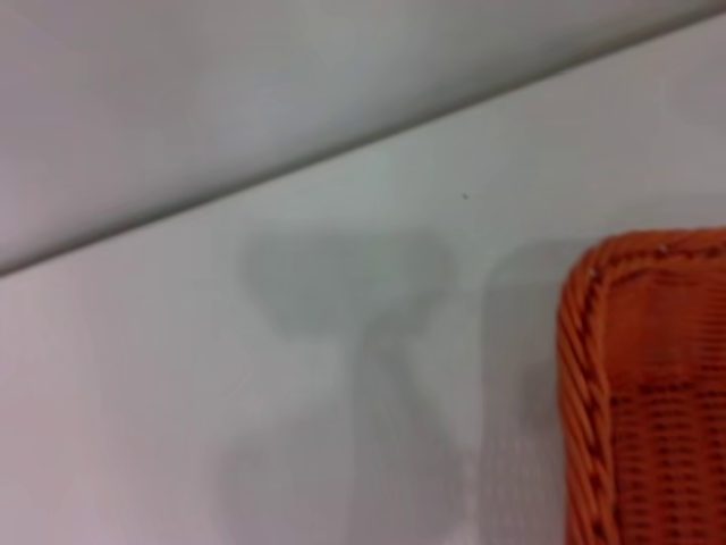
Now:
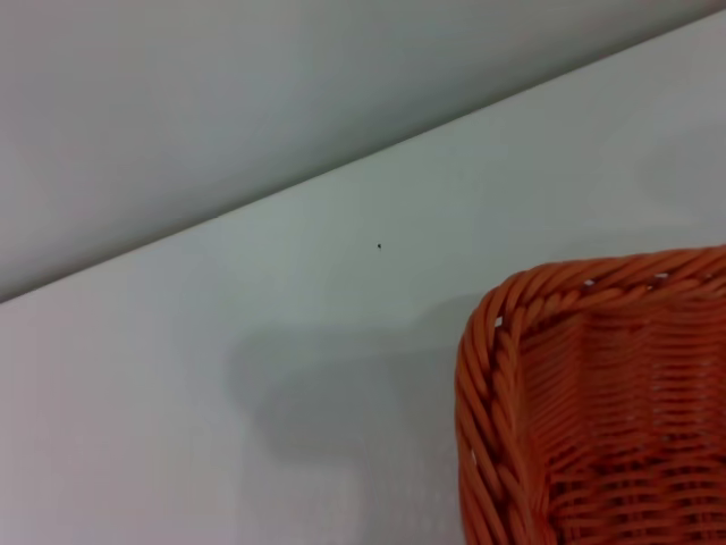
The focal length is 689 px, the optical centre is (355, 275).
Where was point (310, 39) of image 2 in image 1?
[438, 18]
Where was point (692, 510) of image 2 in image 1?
[714, 424]
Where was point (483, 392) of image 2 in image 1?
[579, 327]
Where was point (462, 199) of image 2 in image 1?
[545, 157]
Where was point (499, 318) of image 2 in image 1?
[593, 271]
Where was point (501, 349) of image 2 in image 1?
[594, 295]
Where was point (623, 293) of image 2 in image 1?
[689, 258]
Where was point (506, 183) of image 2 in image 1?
[585, 145]
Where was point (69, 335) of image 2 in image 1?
[213, 252]
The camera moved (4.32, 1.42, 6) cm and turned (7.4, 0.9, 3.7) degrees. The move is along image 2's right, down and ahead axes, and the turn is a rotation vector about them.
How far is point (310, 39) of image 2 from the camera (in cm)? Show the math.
Match in image 1: (438, 18)
Lens distortion: small
Corrected for the turn = (438, 18) rotated by (-7.4, -0.9, -3.7) degrees = (411, 111)
Parallax in x = 411 − 310 = 101 px
Pixels from centre = 411 − 355 = 56 px
Depth = (focal length × move right − pixels from centre × move ahead) / parallax = (689 × 4.32 − 56 × 6) / 101 = (2976.48 − 336) / 101 = 2640.48 / 101 = 26.1 cm
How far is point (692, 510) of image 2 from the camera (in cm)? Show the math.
Match in image 1: (714, 424)
Lens distortion: small
Corrected for the turn = (714, 424) rotated by (-7.4, -0.9, -3.7) degrees = (725, 494)
Parallax in x = 725 − 692 = 33 px
Pixels from centre = 725 − 355 = 370 px
Depth = (focal length × move right − pixels from centre × move ahead) / parallax = (689 × 4.32 − 370 × 6) / 33 = (2976.48 − 2220) / 33 = 756.48 / 33 = 22.9 cm
